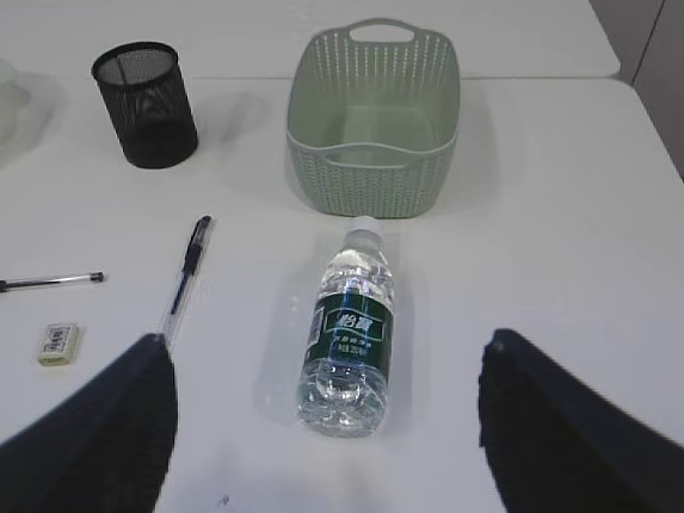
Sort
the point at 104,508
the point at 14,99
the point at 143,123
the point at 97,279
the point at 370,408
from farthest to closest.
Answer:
the point at 14,99 → the point at 143,123 → the point at 97,279 → the point at 370,408 → the point at 104,508

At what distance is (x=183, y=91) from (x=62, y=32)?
0.359 metres

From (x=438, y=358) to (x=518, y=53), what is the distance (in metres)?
0.456

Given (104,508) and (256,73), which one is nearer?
(104,508)

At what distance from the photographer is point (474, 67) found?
2.336 ft

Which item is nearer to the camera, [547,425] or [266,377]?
[547,425]

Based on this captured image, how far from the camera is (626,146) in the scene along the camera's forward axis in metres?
0.603

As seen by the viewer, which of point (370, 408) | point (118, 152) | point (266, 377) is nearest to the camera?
point (370, 408)

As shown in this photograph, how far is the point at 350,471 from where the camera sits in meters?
0.398

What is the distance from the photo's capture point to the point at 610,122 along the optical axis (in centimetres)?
62.9

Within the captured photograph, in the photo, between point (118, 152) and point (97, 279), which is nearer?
point (97, 279)

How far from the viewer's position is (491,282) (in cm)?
49.5

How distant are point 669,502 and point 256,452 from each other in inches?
14.65

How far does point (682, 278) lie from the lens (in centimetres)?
49.1

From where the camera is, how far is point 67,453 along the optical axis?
0.251 feet

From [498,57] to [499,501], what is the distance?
53.3 cm

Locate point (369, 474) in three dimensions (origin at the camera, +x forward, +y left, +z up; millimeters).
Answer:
(397, -18, -143)

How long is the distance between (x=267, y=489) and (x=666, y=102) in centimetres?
123.4

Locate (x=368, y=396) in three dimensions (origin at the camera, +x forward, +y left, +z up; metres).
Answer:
(0.382, -0.017, -0.090)

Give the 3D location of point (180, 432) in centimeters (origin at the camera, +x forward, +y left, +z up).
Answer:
(42.0, 11.4, -12.4)

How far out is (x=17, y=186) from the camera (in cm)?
59.8

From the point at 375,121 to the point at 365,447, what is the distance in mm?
369

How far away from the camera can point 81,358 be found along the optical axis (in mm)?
461
